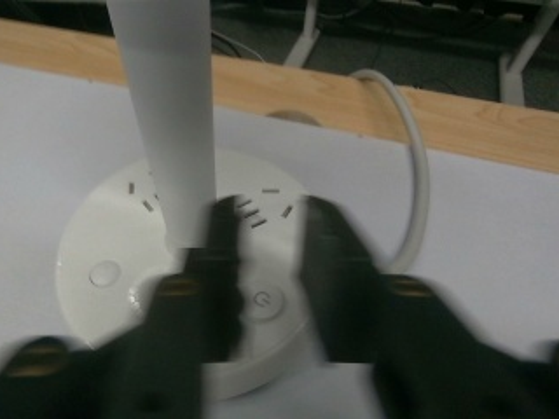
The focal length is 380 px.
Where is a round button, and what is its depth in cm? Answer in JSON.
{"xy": [266, 301], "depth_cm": 14.4}
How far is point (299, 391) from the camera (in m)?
0.152
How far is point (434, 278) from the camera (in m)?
0.184
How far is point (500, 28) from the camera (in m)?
1.855
